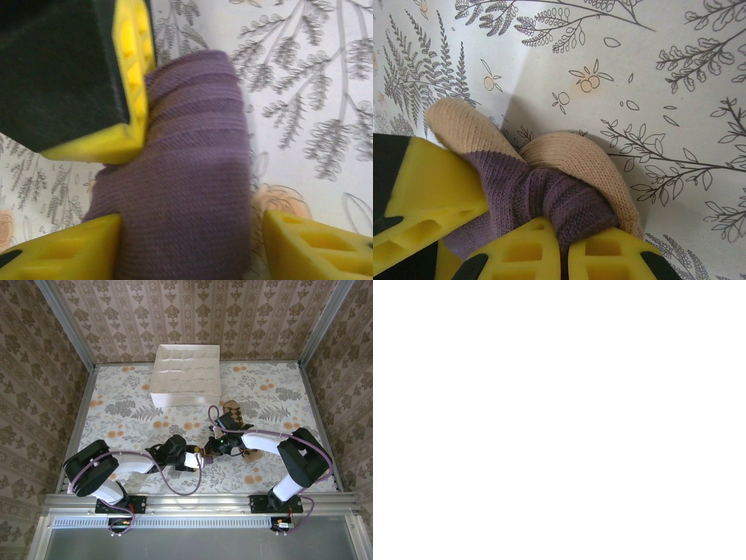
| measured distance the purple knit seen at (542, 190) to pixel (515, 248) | 2.2 cm |
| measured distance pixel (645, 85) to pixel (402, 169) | 8.9 cm |
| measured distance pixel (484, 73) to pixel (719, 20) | 11.0 cm |
